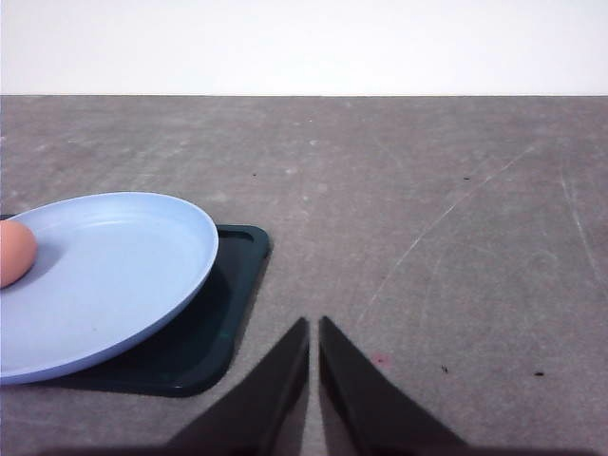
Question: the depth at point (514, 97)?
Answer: approximately 26.6 in

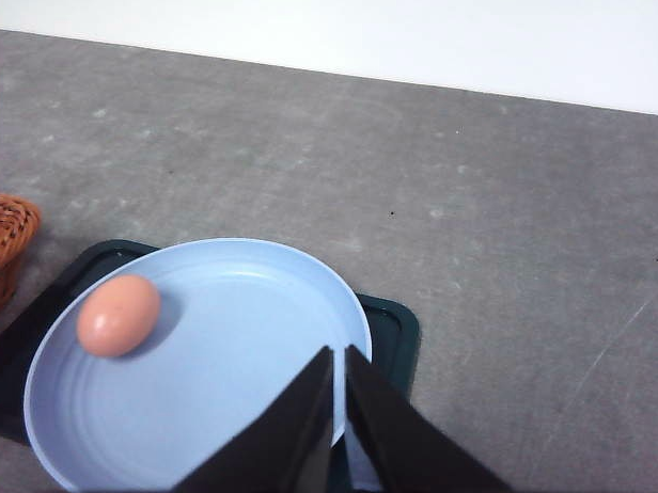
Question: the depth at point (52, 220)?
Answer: approximately 17.0 in

